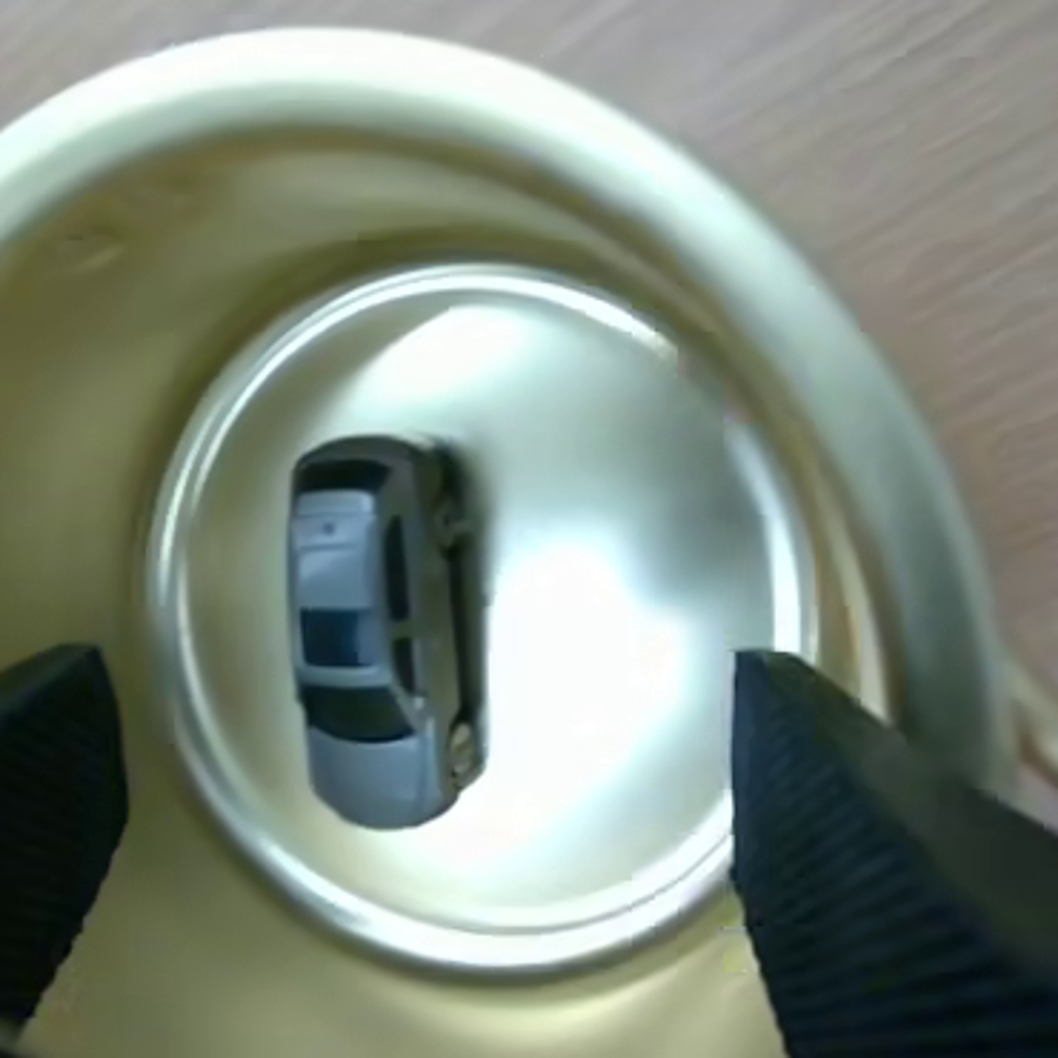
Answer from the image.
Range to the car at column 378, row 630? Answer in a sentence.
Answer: The car at column 378, row 630 lies at roughly 0.169 meters from the camera.
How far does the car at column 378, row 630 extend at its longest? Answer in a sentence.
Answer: A ruler laid along the car at column 378, row 630 would read about 0.064 meters.
